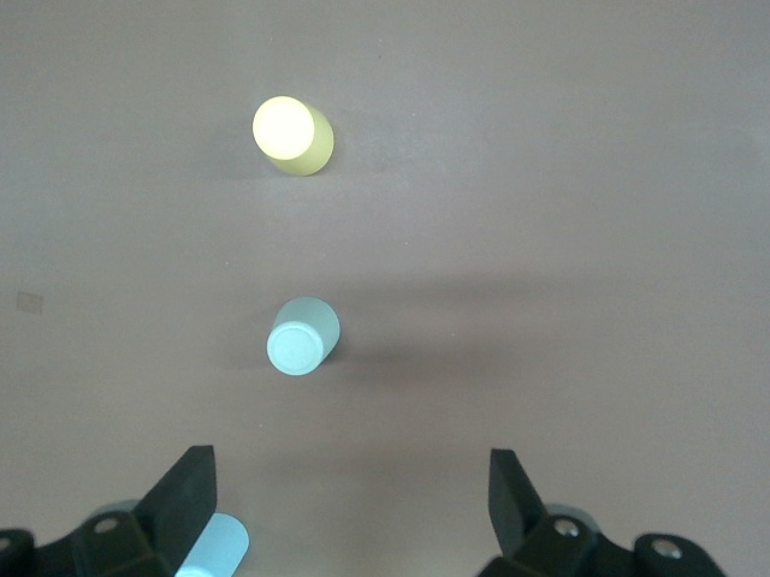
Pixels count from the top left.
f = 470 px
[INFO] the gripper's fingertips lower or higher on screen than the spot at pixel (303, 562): higher
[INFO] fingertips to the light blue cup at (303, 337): 31 cm
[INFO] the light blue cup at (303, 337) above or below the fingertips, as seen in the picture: above
